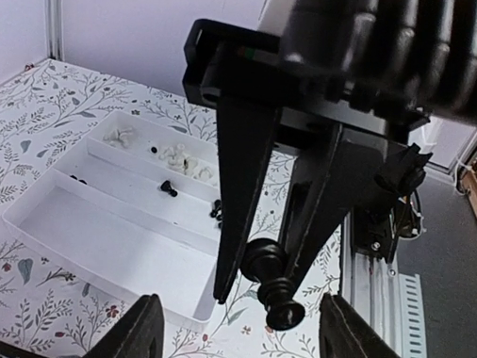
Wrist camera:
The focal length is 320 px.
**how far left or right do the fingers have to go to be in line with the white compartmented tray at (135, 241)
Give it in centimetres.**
left 12.7

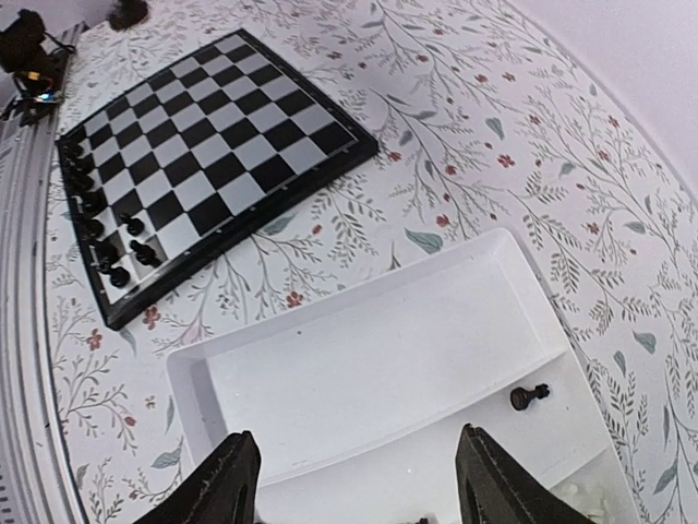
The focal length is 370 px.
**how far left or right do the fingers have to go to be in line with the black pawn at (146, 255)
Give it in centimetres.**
left 16.7

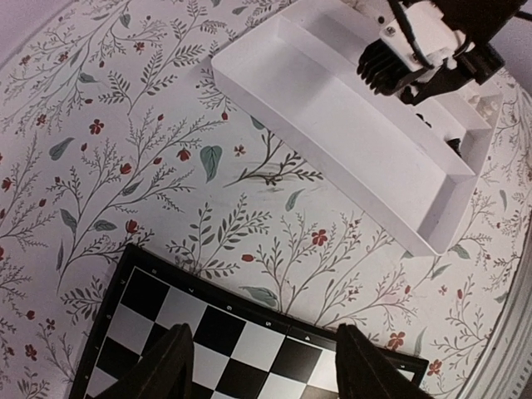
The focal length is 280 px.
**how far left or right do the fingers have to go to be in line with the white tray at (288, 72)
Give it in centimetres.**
right 2.5

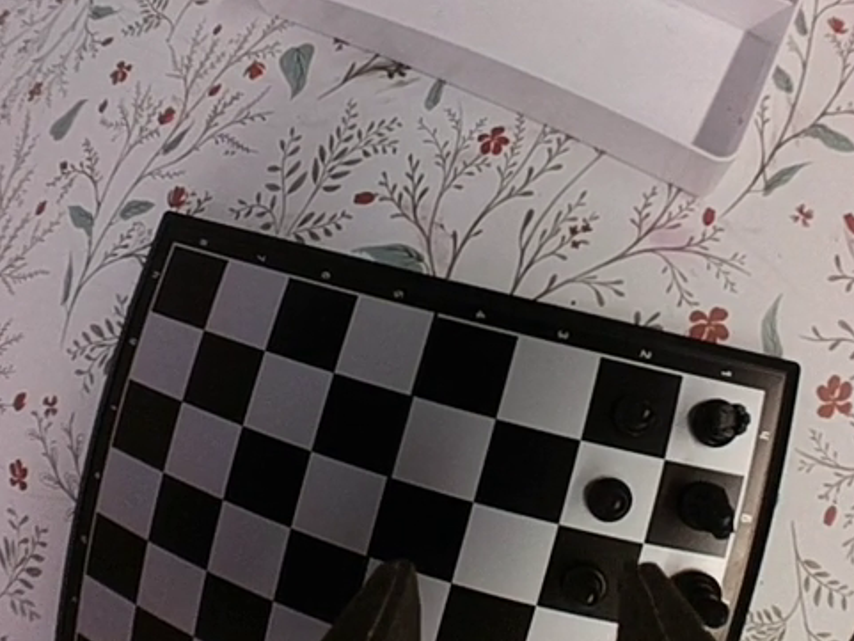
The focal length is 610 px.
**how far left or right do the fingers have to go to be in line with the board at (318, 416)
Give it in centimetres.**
left 7.6

